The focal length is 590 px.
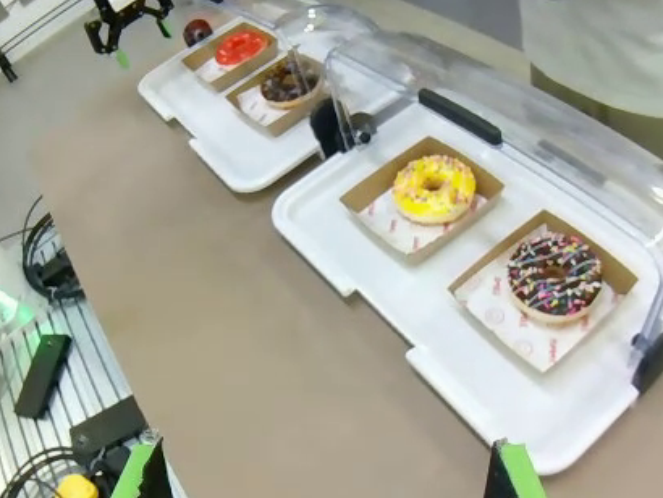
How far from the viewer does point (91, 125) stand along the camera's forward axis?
1028mm

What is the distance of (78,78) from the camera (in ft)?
10.185

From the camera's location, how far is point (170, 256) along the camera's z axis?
74.6 centimetres

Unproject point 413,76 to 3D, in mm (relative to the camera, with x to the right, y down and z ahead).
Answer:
(77, -162, 533)

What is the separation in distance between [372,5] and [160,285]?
2422mm

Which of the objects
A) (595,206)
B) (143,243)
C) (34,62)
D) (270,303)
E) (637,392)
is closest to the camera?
(595,206)

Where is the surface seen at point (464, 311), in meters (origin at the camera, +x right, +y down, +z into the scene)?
(0.131, 0.060, 0.563)

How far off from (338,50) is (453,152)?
182mm

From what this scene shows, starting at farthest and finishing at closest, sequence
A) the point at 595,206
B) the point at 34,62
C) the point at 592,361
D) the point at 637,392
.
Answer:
the point at 34,62
the point at 592,361
the point at 637,392
the point at 595,206

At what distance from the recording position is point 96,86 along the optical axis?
2947 mm

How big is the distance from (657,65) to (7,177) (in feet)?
9.392

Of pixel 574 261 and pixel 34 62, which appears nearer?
pixel 574 261

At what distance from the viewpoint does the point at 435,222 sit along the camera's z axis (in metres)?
0.631

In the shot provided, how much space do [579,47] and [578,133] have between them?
0.455 meters

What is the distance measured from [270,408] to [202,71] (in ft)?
2.171

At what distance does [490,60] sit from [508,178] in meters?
1.770

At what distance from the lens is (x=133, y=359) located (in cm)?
65.6

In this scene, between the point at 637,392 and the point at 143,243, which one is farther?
the point at 143,243

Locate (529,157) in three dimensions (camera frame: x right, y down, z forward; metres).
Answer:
(0.152, -0.071, 0.431)

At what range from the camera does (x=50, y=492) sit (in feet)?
2.382

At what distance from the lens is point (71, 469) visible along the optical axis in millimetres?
737

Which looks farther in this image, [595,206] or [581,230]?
[581,230]

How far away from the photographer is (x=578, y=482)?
445 millimetres
